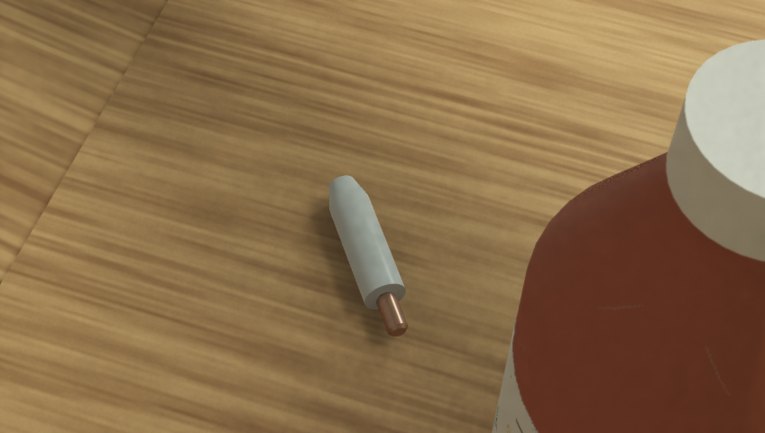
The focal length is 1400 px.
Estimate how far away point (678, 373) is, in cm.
20.7
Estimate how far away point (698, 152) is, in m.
0.19
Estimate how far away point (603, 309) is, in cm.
21.3
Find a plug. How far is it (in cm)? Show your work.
Pixel: (368, 252)
Endpoints: (350, 263), (389, 248)
Size in pixels = √((389 - 350)² + (263 - 248)²) = 42 px
Actual size ≈ 1.1 cm
Distance from the camera = focal length · actual size / size in pixels = 1400 · 1.1 / 42 = 36.7 cm
